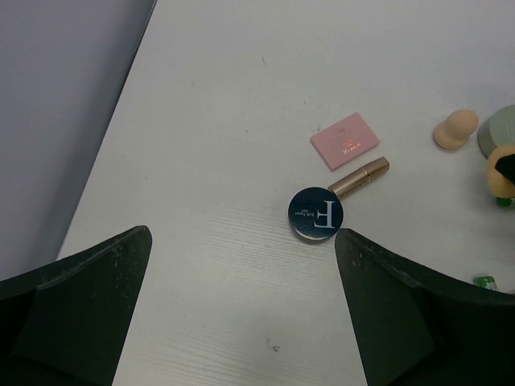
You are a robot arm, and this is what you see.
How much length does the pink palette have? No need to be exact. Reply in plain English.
Roughly 75 mm at its longest.
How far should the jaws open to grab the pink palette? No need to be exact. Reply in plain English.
Maybe 52 mm.
